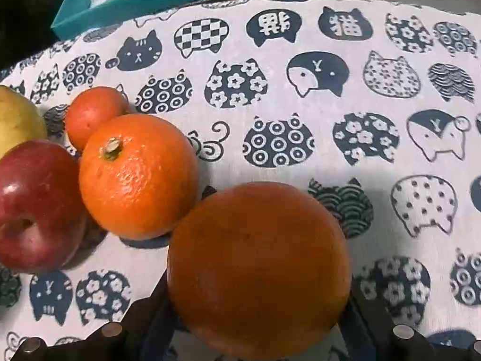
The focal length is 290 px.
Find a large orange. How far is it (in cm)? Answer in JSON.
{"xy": [258, 261], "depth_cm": 8.2}
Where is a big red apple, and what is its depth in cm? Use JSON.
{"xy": [32, 211], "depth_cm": 11.3}
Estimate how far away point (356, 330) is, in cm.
8.2
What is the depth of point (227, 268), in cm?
8.3
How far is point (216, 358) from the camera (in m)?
0.128
